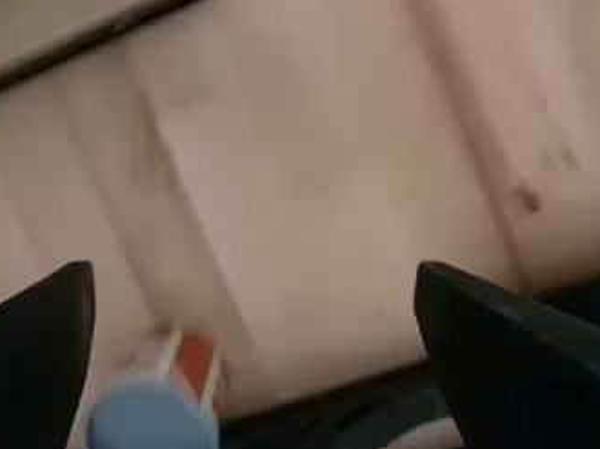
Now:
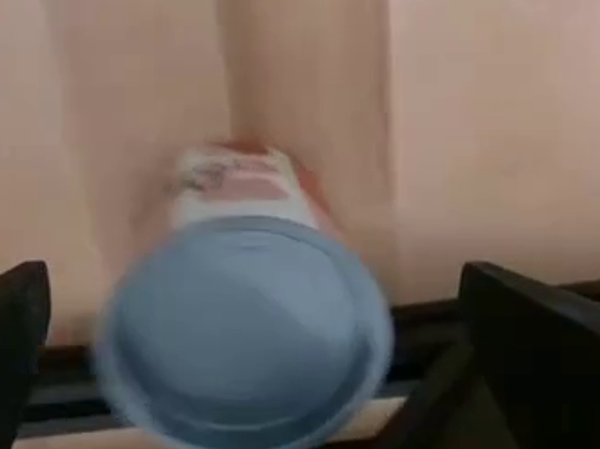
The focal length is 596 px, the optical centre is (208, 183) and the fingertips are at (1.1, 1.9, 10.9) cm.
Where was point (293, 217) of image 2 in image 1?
[158, 384]
